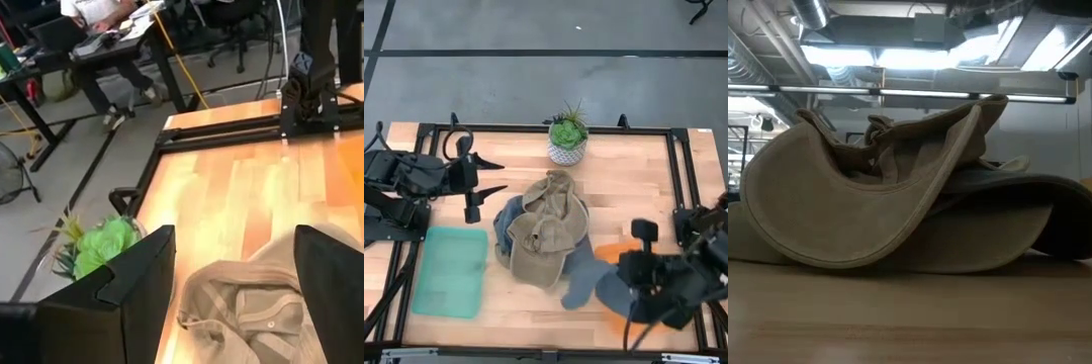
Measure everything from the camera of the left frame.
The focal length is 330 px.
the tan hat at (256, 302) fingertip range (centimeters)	36
